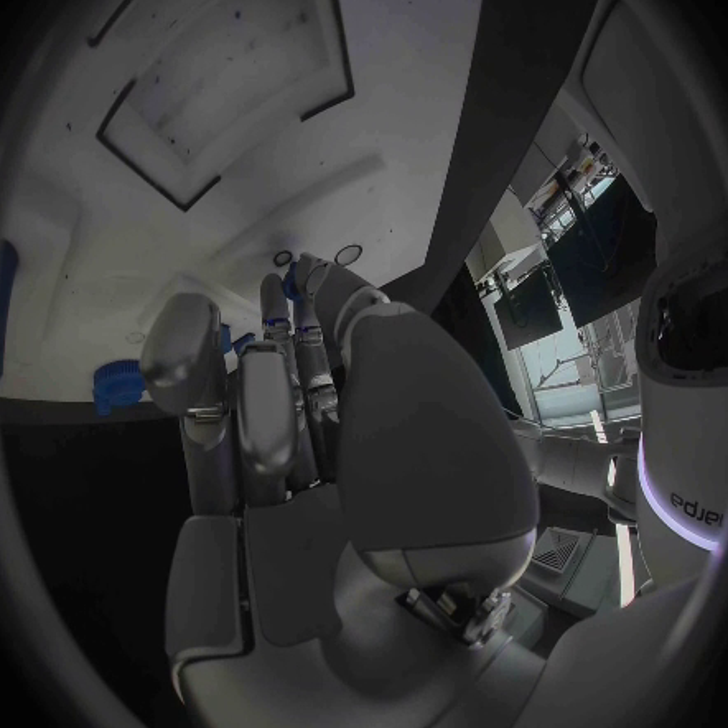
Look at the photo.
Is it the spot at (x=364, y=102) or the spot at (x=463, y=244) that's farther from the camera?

spot at (x=463, y=244)

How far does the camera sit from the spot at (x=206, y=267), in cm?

10

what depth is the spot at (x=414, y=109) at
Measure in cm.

7

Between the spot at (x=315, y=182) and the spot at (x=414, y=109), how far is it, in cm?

5

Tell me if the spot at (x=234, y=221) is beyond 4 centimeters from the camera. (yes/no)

Yes.

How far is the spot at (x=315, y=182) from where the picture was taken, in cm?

9

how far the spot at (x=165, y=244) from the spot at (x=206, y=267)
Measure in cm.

3

